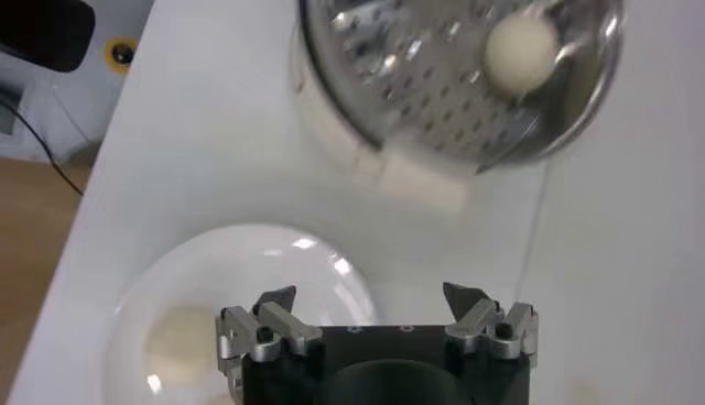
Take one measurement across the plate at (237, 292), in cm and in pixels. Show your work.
True size ≈ 27.8 cm
Opposite edges: (109, 382), (331, 252)
Apparent size = sqrt((331 - 109)^2 + (382 - 252)^2) = 257 px
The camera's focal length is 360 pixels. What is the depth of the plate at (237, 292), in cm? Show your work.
Distance = focal length * true size / apparent size = 360 * 27.8 / 257 = 38.9 cm
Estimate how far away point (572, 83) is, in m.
0.356
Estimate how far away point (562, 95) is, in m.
0.359
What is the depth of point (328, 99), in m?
0.317
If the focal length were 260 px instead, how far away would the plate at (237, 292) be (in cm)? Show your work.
Distance = focal length * true size / apparent size = 260 * 27.8 / 257 = 28.1 cm
